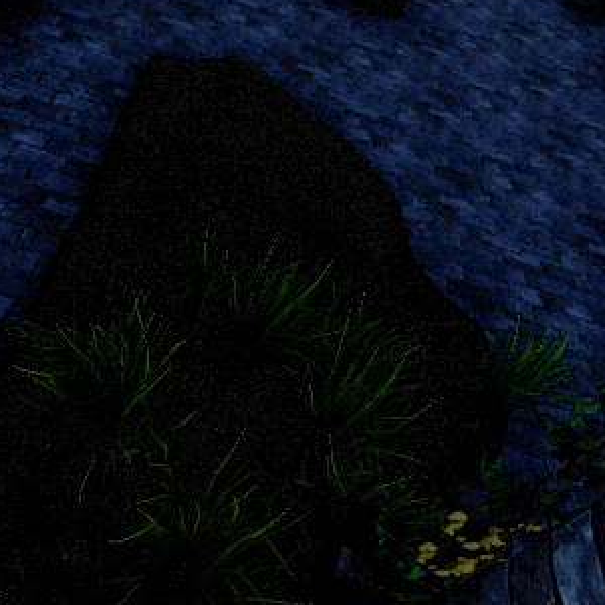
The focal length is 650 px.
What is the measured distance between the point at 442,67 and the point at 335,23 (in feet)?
4.63

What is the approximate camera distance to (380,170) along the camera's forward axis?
5.75 m

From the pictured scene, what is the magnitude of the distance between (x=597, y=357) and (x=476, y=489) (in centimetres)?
177

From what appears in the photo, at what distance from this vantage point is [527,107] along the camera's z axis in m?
7.57

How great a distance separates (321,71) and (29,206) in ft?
11.8

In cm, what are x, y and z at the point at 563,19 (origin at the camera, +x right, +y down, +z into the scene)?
(432, -473, 1021)

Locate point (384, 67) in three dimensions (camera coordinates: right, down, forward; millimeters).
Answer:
(927, -2713, 7067)

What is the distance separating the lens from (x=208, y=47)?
6142mm

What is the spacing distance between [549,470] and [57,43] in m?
5.10

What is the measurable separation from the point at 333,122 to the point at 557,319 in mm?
2632

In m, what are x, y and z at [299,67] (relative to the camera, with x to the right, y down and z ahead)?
(-0.04, -2.49, 6.46)

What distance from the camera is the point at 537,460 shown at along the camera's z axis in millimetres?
4307

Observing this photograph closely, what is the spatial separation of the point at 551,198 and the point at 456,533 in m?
3.82

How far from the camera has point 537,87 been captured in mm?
8052

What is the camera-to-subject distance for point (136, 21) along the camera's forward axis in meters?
6.02

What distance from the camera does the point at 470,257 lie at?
17.7ft

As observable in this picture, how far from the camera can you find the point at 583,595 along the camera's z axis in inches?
67.7

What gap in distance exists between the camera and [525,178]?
649cm
